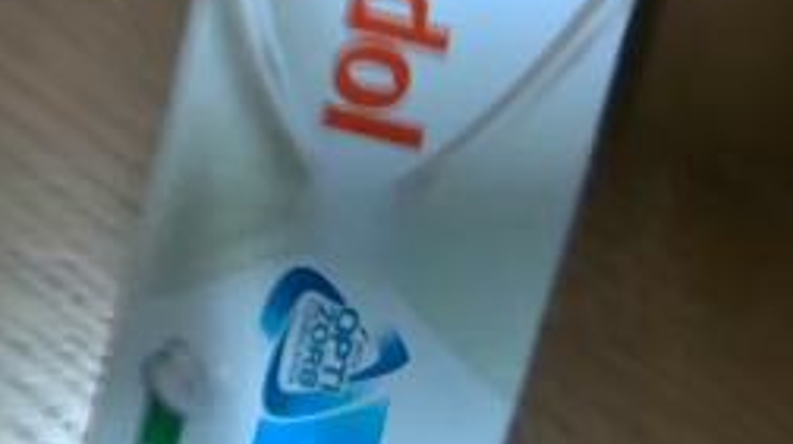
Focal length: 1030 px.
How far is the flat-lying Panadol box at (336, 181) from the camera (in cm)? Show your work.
Actual span ≈ 4.7 cm
Endpoints: (163, 138), (563, 239)
Span in pixels = √((563 − 163)² + (239 − 138)²) = 413 px
Depth = focal length × actual span / span in pixels = 1030 × 4.7 / 413 = 11.7 cm
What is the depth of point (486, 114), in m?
0.11
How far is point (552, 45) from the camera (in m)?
0.11
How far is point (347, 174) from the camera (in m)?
0.11
